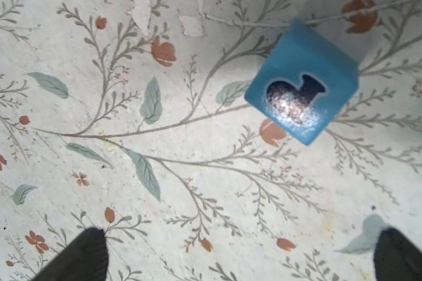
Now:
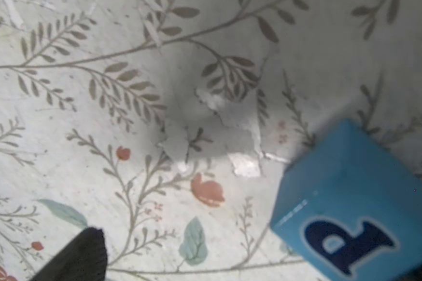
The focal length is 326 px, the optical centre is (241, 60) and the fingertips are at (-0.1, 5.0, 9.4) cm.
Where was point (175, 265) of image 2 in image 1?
[136, 126]
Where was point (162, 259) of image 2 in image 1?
[126, 121]
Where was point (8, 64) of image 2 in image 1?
out of view
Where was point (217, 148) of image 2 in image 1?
[172, 12]
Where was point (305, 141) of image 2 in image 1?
[234, 2]
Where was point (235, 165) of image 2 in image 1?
[184, 27]
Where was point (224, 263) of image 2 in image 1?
[174, 119]
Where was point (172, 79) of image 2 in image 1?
out of view
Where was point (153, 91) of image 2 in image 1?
out of view
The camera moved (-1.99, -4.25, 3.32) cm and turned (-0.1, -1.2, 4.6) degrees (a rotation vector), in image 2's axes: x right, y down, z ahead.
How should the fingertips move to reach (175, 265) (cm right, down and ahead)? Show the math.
In image 1: (136, 126)
Lens distortion: small
Corrected for the turn = (136, 126) rotated by (0.1, 1.2, -4.6) degrees = (149, 133)
Disparity in y = 133 − 265 = -132 px
Pixels from centre = 133 − 60 = 73 px
Depth = (focal length × move down − pixels from centre × move ahead) / disparity = (326 × (-4.25) − 73 × 3.32) / (-132) = (-1385.5 − 242.36) / (-132) = -1627.86 / (-132) = 12.3 cm
Right of the camera ≈ -2.5 cm
Down from the camera ≈ 7.3 cm
From the fingertips = (right, down, depth) − fingertips = (-2.5, 7.3, 12.3) − (-0.1, 5.0, 9.4) = (-2.4, 2.3, 2.9) cm
Would the fingertips close on that exact spot? no
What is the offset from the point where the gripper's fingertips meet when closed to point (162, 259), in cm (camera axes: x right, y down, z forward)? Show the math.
In image 1: (126, 121)
Lens distortion: small
Corrected for the turn = (126, 121) rotated by (0.1, 1.2, -4.6) degrees = (139, 129)
Disparity in y = 129 − 259 = -130 px
Pixels from centre = 129 − 60 = 69 px
Depth = (focal length × move down − pixels from centre × move ahead) / disparity = (326 × (-4.25) − 69 × 3.32) / (-130) = (-1385.5 − 229.08) / (-130) = -1614.58 / (-130) = 12.4 cm
Right of the camera ≈ -3.0 cm
Down from the camera ≈ 7.1 cm
From the fingertips = (right, down, depth) − fingertips = (-3.0, 7.1, 12.4) − (-0.1, 5.0, 9.4) = (-2.9, 2.1, 3.0) cm
Would the fingertips close on that exact spot? no
